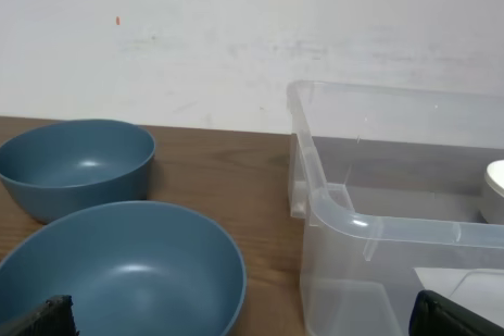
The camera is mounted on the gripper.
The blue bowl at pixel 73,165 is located 42.9 centimeters from the end effector's fingertips.
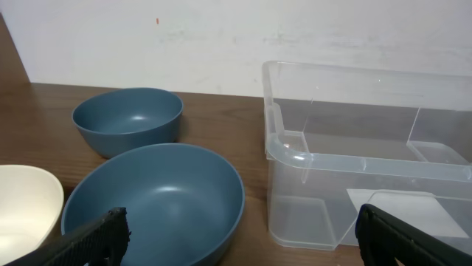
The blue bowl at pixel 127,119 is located 42.8 centimeters from the end effector's fingertips.
